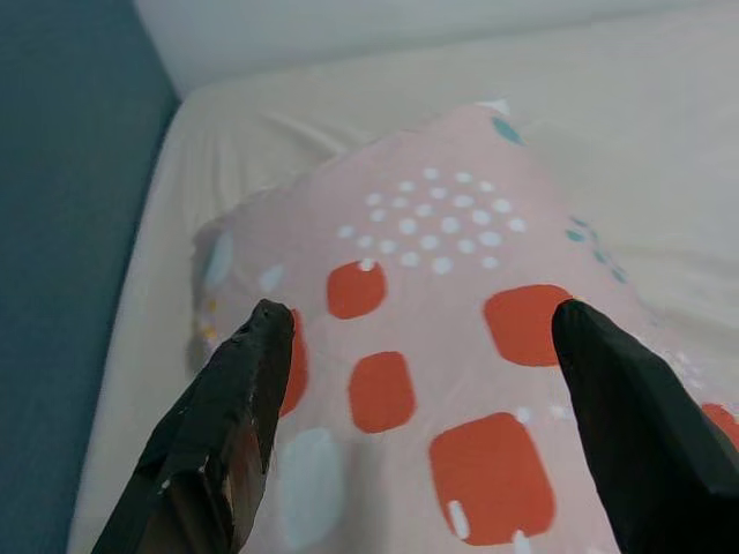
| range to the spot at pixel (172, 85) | 79.7 centimeters |
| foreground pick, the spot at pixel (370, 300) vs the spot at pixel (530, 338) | the spot at pixel (530, 338) |
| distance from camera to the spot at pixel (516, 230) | 31.5 centimeters |
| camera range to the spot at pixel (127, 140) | 60.7 centimeters |
